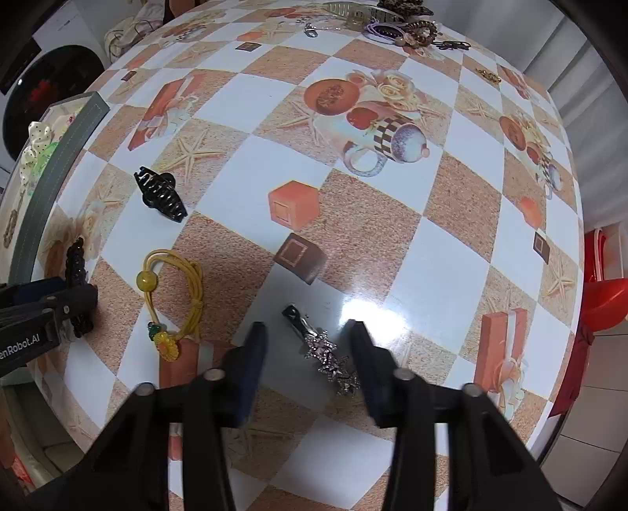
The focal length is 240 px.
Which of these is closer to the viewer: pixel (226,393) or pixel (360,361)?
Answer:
pixel (226,393)
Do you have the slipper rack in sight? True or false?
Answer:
false
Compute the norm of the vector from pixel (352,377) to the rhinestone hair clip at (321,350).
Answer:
approximately 24mm
